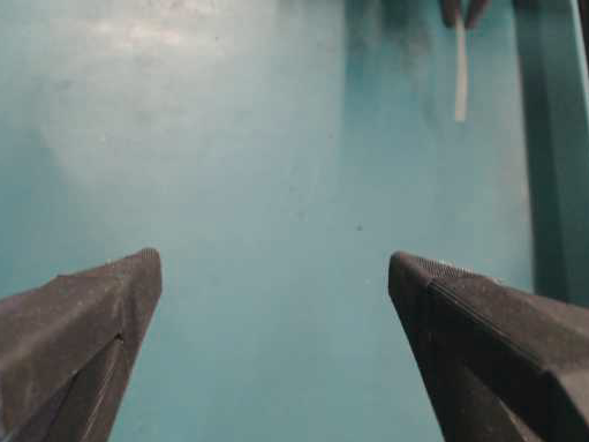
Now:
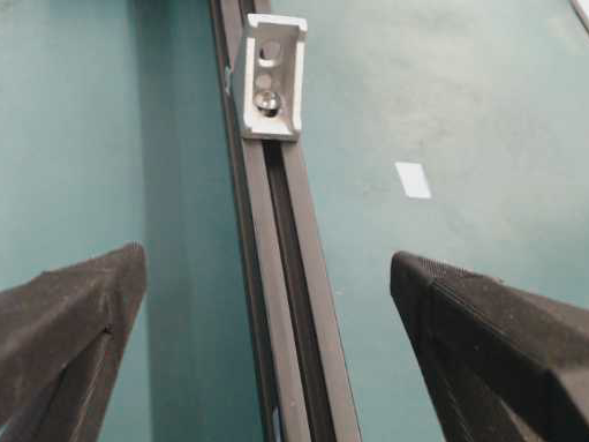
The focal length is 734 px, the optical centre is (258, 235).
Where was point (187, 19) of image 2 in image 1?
[561, 67]
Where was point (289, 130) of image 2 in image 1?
out of view
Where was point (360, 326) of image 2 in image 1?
out of view
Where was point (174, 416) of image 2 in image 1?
hidden
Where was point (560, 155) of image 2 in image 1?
out of view
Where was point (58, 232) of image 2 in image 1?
[467, 241]
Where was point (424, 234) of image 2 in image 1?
out of view
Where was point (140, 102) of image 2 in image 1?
[524, 140]
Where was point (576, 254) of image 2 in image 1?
out of view
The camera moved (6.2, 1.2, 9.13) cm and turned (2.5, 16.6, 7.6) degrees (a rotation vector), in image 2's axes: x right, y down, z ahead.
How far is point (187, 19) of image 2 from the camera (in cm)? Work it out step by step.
Same point in image 1: (561, 67)
Lens distortion: small
Corrected for the turn = (561, 67) rotated by (-2.5, -16.6, -7.6) degrees = (312, 88)
Parallax in x = 312 - 187 = 125 px
Pixels from centre = 312 - 258 = 54 px
Depth = (focal length × move right - pixels from centre × move ahead) / parallax = (734 × 6.2 - 54 × 9.13) / 125 = (4550.8 - 493.02) / 125 = 4057.78 / 125 = 32.5 cm
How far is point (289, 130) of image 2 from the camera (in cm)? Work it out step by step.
Same point in image 1: out of view, so can't triangulate
Depth by eye ≈ 23.3 cm
